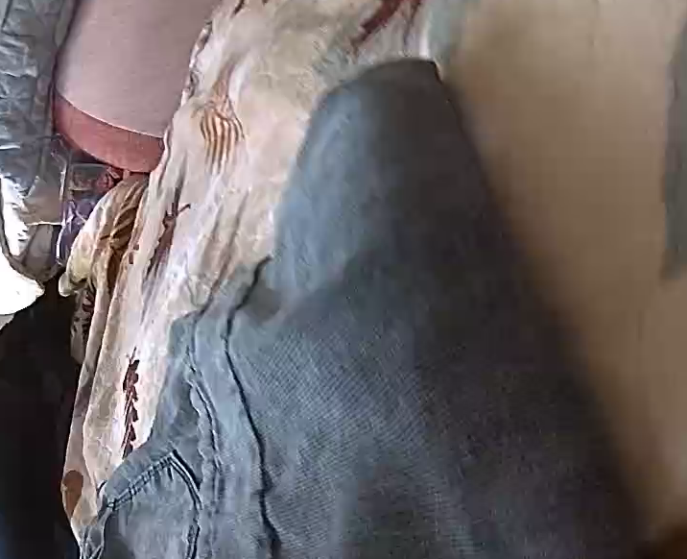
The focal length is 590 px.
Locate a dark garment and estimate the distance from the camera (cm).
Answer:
[24, 449], 72.1 cm

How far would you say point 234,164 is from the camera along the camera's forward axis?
0.39 metres

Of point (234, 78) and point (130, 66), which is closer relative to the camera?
point (234, 78)

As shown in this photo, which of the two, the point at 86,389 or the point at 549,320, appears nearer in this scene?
the point at 549,320

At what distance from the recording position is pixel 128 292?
665mm

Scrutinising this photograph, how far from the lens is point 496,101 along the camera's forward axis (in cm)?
16.3

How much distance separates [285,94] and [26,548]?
679 millimetres

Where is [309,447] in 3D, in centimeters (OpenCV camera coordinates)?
(-1.0, 4.8, 16.6)

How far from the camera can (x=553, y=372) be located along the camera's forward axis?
112 millimetres

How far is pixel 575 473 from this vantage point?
3.87 inches

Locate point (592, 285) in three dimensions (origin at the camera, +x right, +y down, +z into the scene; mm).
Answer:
(52, -1, 118)

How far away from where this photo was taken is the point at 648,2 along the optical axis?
11.8 centimetres

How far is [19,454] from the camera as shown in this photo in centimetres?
71.1

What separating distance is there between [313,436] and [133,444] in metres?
0.38

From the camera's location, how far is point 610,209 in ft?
0.39

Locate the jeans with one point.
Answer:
(387, 351)

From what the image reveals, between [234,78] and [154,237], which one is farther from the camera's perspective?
[154,237]

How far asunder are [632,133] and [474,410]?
0.07 metres

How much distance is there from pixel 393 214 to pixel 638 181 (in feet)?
0.20
